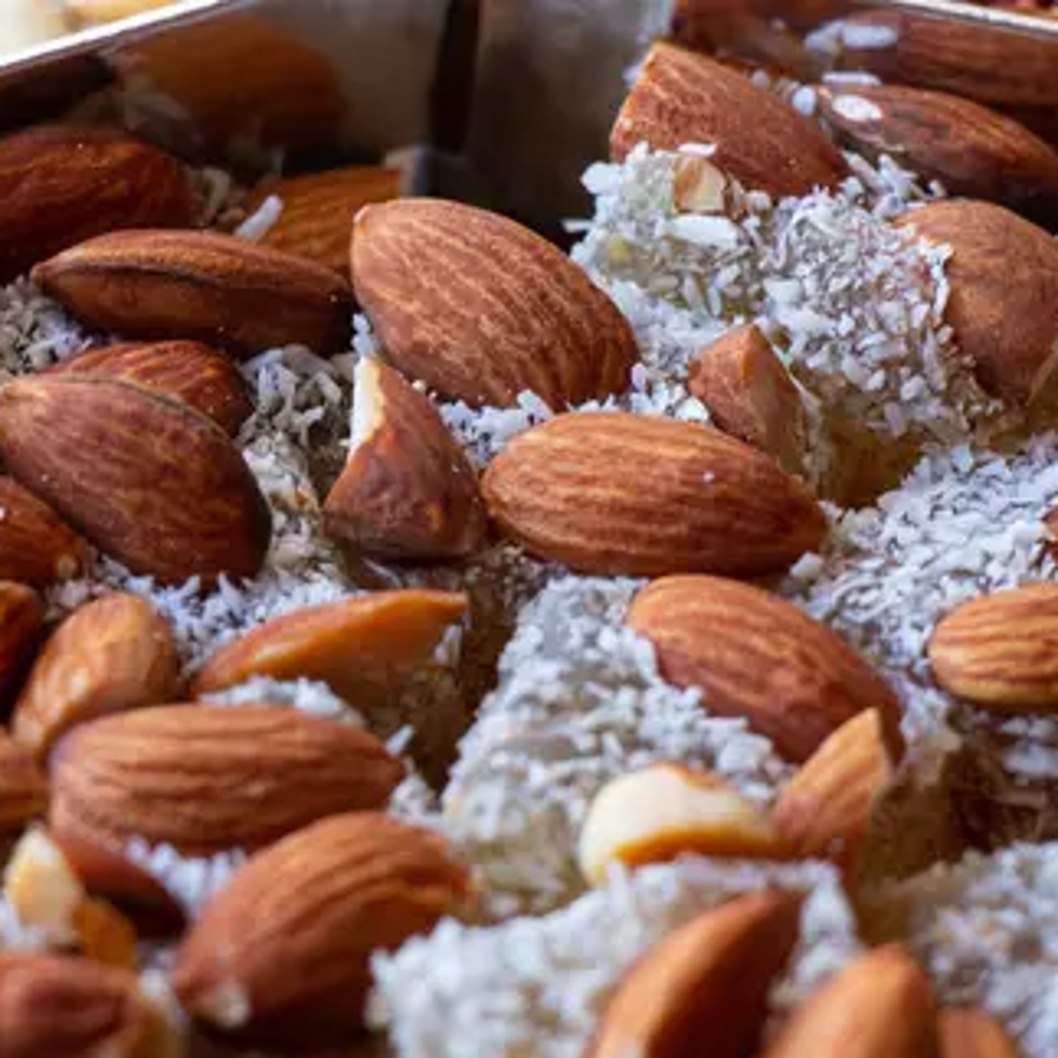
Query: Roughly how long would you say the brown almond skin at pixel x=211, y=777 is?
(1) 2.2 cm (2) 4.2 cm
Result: (1)
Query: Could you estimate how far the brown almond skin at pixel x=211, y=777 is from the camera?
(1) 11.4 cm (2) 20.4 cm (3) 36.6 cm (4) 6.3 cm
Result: (2)
